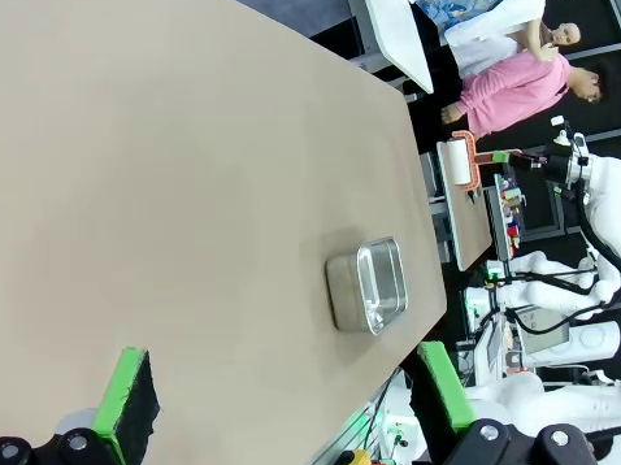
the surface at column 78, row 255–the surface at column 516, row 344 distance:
314.1 cm
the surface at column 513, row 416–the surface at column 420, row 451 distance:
27.4 cm
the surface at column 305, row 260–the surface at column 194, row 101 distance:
25.2 cm
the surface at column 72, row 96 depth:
33.1 cm
